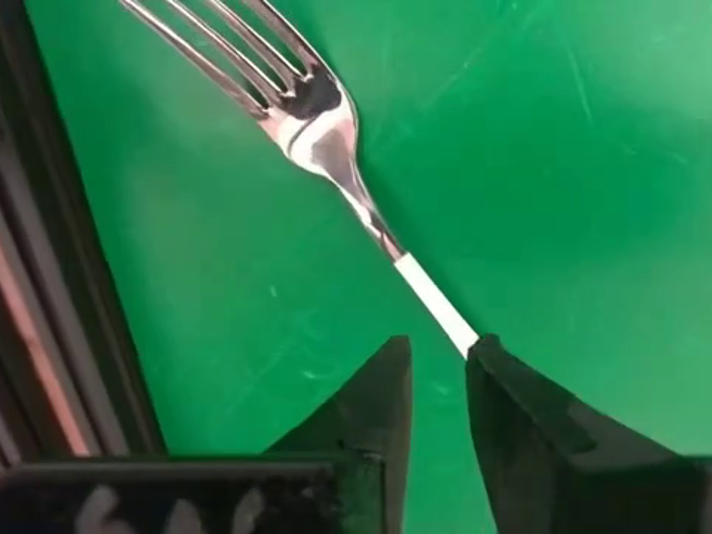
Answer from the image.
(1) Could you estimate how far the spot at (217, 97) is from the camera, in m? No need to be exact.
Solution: 0.12
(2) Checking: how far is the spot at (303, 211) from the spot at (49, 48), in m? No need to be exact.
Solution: 0.07
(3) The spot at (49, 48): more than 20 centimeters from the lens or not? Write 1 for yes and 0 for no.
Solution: 0
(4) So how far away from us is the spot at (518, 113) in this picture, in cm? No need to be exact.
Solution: 11
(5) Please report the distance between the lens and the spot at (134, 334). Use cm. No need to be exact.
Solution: 17
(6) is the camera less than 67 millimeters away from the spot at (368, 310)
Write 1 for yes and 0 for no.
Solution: 0
